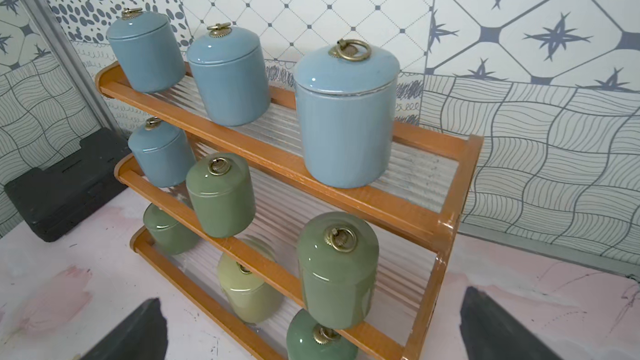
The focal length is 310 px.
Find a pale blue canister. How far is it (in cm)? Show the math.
Pixel: (225, 56)
Edges: (196, 83), (264, 64)
Size in the image = sqrt((264 - 196)^2 + (83 - 64)^2) = 71 px
True size: about 7.0 cm
Distance from the camera = focal length * true size / size in the image = 310 * 7.0 / 71 = 30.6 cm
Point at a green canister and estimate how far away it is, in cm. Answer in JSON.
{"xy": [323, 355], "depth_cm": 32.2}
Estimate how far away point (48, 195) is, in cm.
62.3
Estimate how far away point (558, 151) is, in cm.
42.7
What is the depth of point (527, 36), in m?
0.360
